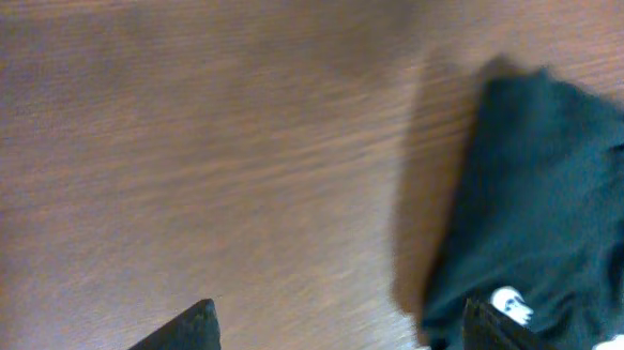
Relative to the gripper, how far over to the left or right is the black fabric at (569,202)? Give it in centimetres. Right 14.3 cm
Looking down the gripper's axis, how far ahead of the tips is the black fabric at (569,202)? Give it in centimetres. Approx. 12.2 cm
